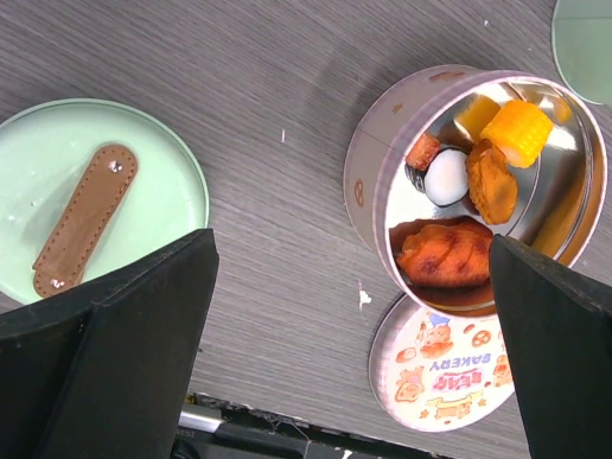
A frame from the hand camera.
Operator: If the printed bakery lid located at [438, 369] is your reference, is the food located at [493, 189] up or down in this image?
Robot: Up.
Operator: Is the food broader than 5 centimetres?
Robot: No.
